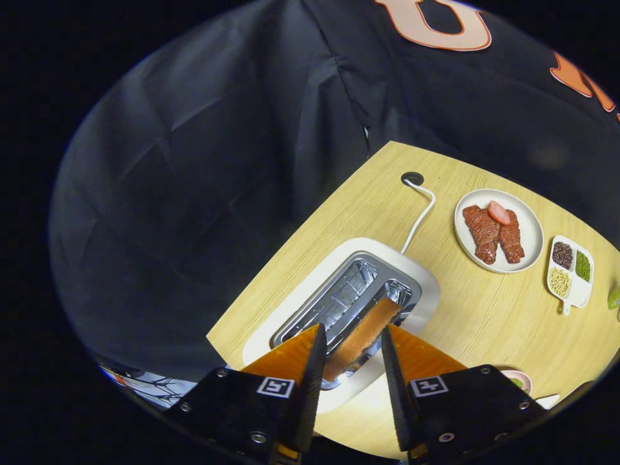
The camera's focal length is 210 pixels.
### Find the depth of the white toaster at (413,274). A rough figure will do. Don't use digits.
seventeen centimetres

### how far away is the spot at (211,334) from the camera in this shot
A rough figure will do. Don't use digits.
forty-three centimetres

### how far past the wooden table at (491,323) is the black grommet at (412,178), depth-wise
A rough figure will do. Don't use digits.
twenty-four centimetres

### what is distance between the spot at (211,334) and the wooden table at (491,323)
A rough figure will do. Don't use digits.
sixty centimetres

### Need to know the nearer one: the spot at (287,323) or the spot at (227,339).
the spot at (287,323)

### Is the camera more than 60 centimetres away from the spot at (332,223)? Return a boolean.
false

